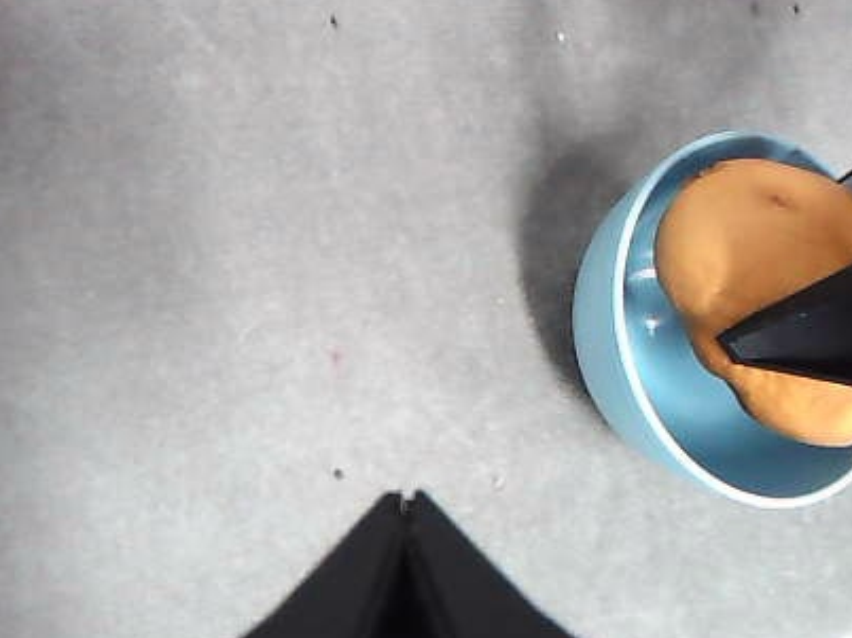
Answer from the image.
How far ahead along the tool axis is the bowl at (622,331) from the TCP?
=> About 0.161 m.
If I wanted my jaws lined up with the bowl at (622,331), how far would I slide sideways?
=> My estimate is 0.064 m to the right.
